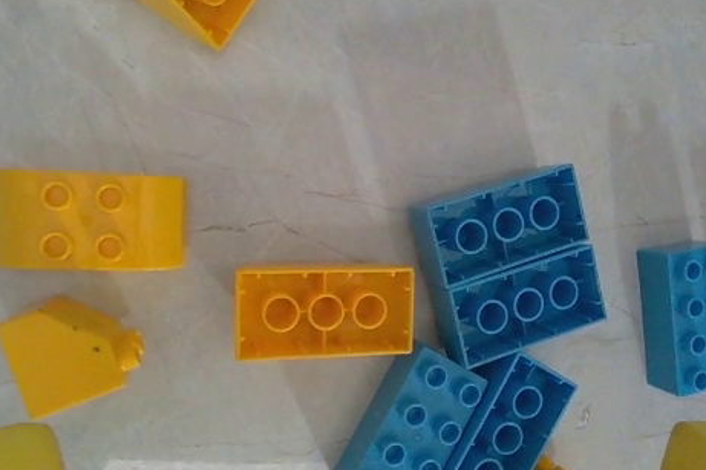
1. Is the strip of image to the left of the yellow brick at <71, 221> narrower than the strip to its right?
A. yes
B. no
A
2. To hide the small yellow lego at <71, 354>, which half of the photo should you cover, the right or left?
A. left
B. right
A
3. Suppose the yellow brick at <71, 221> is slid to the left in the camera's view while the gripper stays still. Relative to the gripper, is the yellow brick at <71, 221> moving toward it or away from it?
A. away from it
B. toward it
A
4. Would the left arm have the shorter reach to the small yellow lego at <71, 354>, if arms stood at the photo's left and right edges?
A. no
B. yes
B
